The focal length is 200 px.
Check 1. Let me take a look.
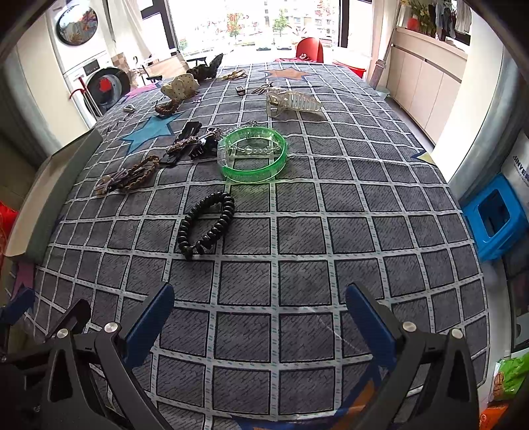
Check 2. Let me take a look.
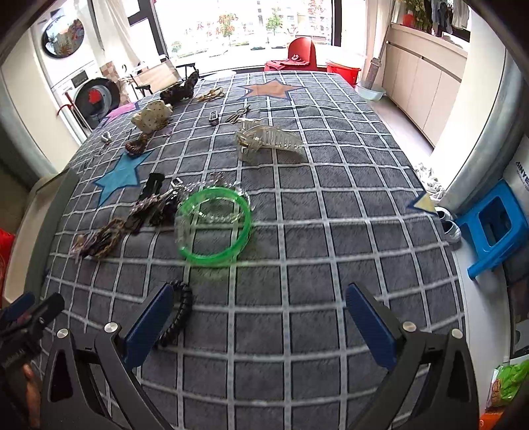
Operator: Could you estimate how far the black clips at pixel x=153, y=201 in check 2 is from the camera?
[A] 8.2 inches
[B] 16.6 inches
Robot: A
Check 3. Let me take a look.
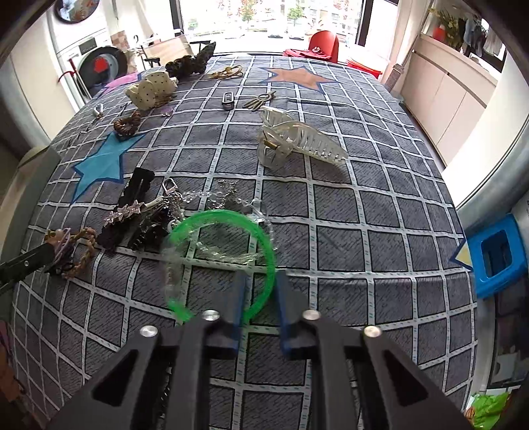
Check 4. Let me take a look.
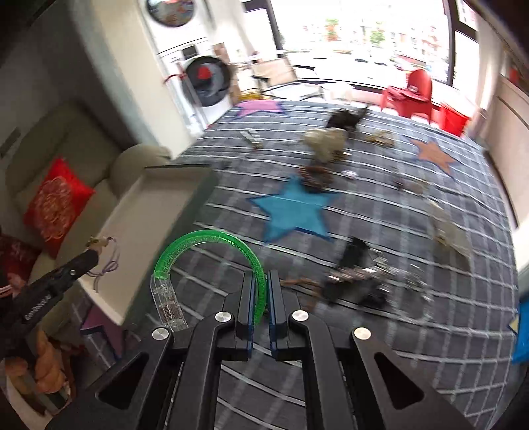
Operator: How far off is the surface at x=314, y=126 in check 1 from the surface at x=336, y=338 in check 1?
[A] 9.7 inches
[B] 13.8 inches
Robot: A
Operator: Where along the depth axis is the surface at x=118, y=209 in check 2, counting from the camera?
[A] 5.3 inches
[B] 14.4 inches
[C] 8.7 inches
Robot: C
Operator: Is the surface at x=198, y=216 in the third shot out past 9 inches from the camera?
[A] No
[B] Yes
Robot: A
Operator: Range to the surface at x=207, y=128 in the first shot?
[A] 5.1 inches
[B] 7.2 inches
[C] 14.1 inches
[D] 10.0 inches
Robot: D
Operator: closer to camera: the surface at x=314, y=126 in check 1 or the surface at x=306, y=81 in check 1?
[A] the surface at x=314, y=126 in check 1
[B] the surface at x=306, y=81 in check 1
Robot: A
